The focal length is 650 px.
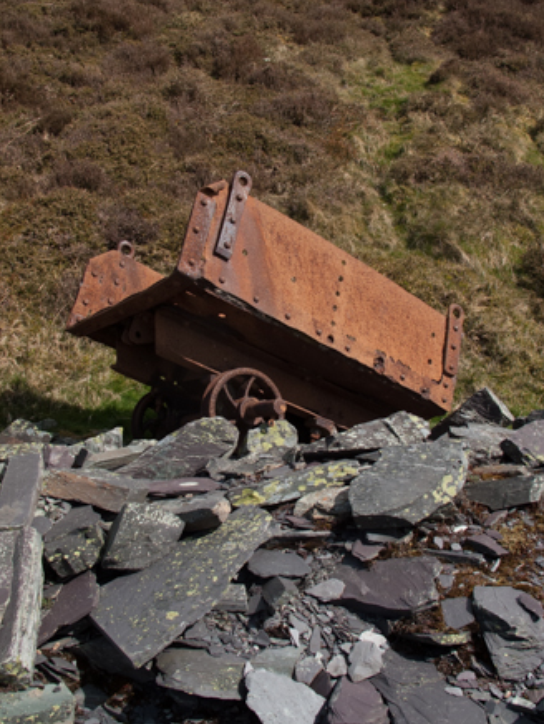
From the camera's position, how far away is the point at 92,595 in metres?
2.70

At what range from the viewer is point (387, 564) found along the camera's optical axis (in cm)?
297

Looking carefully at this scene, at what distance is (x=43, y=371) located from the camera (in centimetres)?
683

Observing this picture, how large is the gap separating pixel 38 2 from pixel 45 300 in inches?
409

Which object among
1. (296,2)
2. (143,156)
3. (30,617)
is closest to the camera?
(30,617)

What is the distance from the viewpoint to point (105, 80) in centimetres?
1233

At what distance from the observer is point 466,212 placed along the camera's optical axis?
9924 mm

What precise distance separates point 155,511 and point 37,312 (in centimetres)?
536

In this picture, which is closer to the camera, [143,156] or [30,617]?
[30,617]

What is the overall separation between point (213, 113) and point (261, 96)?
51.8 inches

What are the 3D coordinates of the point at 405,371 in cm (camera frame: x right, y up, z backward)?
(96, -7, -471)

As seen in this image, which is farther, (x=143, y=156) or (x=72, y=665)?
(x=143, y=156)

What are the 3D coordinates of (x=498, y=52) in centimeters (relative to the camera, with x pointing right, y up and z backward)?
(532, 729, -1513)

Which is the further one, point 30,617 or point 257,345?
point 257,345

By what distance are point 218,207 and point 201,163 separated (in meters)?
6.71

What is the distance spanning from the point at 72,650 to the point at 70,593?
22 centimetres

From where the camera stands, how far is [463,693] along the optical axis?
2.45m

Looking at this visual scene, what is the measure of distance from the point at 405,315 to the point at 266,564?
2522 millimetres

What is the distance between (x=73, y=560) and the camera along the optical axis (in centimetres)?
284

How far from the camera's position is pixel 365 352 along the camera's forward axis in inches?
177

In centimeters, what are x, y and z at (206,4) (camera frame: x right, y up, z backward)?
(-161, 881, -1585)

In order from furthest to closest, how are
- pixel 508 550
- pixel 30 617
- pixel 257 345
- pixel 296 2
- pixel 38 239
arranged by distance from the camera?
pixel 296 2 → pixel 38 239 → pixel 257 345 → pixel 508 550 → pixel 30 617

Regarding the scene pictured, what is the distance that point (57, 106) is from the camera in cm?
1121
